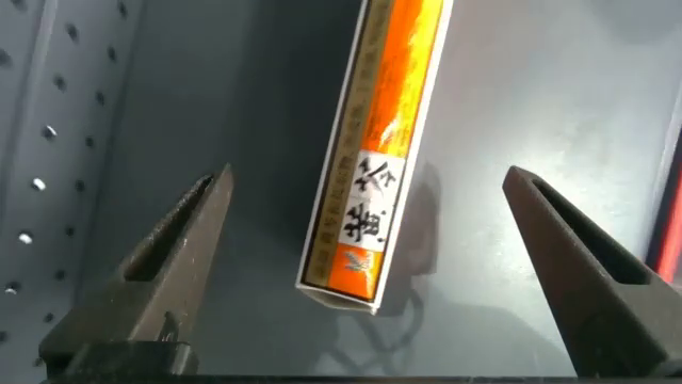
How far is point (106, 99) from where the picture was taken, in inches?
7 in, roughly.

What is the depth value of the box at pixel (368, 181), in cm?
That's 13 cm.

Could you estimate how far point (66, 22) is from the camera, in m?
I'd estimate 0.16 m.

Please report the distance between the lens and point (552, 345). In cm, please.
That's 17 cm.

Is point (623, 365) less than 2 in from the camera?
No.

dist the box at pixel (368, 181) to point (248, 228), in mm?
Looks like 80 mm.

